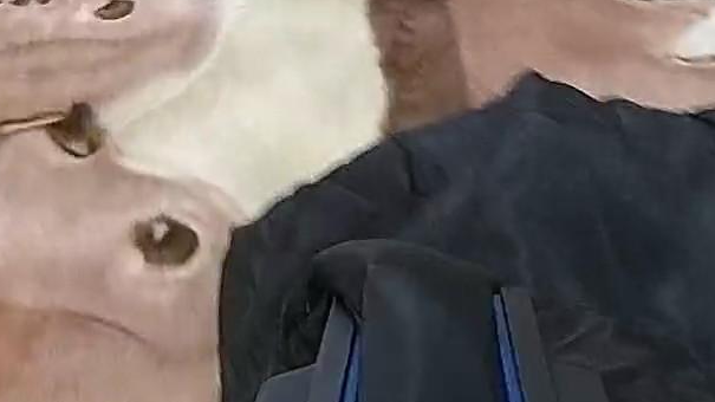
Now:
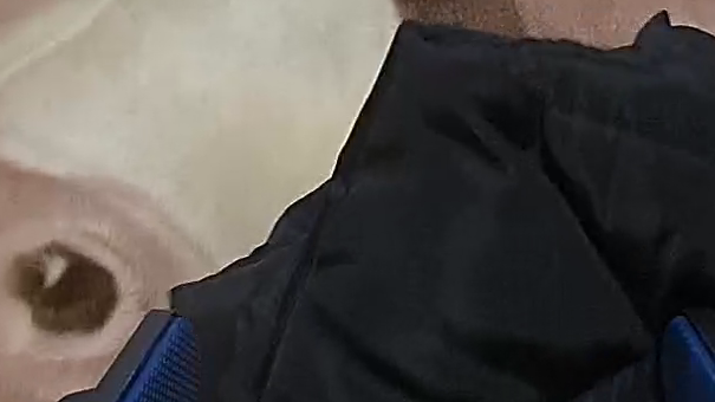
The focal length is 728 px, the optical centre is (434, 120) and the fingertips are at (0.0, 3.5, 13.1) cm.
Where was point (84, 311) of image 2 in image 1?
[177, 252]
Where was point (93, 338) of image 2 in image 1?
[182, 267]
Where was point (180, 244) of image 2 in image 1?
[239, 217]
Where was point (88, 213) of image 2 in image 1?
[182, 198]
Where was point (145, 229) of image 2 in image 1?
[218, 208]
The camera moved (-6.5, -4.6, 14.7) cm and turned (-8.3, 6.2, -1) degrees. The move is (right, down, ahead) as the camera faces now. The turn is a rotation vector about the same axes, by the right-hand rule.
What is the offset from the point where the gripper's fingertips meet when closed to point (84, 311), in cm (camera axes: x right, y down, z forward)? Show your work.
Match in image 1: (177, 252)
Lens distortion: large, but it has little effect on this depth
Corrected for the turn = (177, 252) rotated by (8.3, -6.2, 1) degrees = (88, 143)
Shift in y = 143 - 311 = -168 px
Pixels from centre = 143 - 120 = 23 px
Depth = (focal length · move down - pixels from centre · move ahead) / shift = (728 · (-4.6) - 23 · 14.7) / (-168) = (-3348.8 - 338.1) / (-168) = -3686.9 / (-168) = 21.9 cm
Right of the camera ≈ -11.8 cm
Down from the camera ≈ 6.5 cm
From the fingertips = (right, down, depth) - fingertips = (-11.8, 6.5, 21.9) - (0.0, 3.5, 13.1) = (-11.8, 3.0, 8.8) cm
If I closed now, would that point be between the fingertips? no
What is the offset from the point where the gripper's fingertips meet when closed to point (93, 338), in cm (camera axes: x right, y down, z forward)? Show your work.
Match in image 1: (182, 267)
Lens distortion: large, but it has little effect on this depth
Corrected for the turn = (182, 267) rotated by (8.3, -6.2, 1) degrees = (94, 158)
Shift in y = 158 - 338 = -180 px
Pixels from centre = 158 - 120 = 38 px
Depth = (focal length · move down - pixels from centre · move ahead) / shift = (728 · (-4.6) - 38 · 14.7) / (-180) = (-3348.8 - 558.6) / (-180) = -3907.4 / (-180) = 21.7 cm
Right of the camera ≈ -11.4 cm
Down from the camera ≈ 7.3 cm
From the fingertips = (right, down, depth) - fingertips = (-11.4, 7.3, 21.7) - (0.0, 3.5, 13.1) = (-11.4, 3.8, 8.6) cm
If I closed now, would that point be between the fingertips? no
